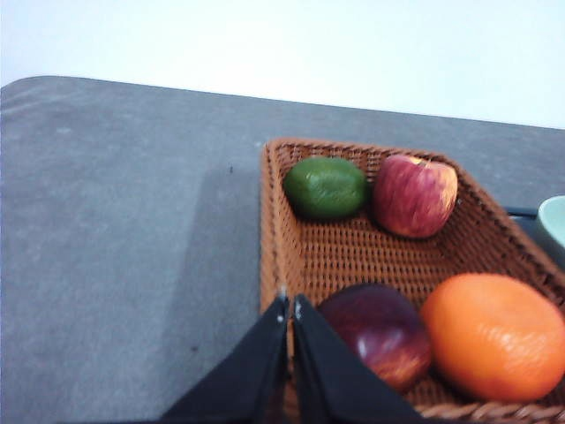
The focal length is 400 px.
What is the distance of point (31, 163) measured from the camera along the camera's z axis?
0.421m

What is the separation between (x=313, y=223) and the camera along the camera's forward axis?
371mm

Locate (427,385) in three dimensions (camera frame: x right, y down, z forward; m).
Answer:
(0.079, 0.103, 0.238)

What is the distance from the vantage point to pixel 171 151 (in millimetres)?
488

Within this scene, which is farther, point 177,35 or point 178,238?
point 177,35

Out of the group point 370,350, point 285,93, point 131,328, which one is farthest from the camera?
point 285,93

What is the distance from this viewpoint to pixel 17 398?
0.214m

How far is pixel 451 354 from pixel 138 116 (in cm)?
50.9

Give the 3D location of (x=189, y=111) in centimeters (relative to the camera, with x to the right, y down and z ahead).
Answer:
(-15.9, -15.1, 60.9)

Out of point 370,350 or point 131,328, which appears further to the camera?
point 131,328

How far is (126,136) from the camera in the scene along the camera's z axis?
0.506 meters

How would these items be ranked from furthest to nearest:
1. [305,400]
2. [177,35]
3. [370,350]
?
[177,35] > [370,350] > [305,400]

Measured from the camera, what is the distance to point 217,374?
8.3 centimetres

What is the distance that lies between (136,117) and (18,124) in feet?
0.453

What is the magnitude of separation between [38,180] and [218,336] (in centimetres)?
26.4

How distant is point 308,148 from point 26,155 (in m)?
0.304

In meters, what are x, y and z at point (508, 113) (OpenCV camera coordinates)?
(0.400, -0.182, 0.751)

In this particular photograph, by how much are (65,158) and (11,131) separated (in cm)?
10.1

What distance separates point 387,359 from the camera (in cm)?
19.3

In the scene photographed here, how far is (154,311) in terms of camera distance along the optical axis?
0.913 ft

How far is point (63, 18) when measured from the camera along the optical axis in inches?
24.44

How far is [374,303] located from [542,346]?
0.283 feet

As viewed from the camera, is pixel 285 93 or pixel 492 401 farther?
pixel 285 93
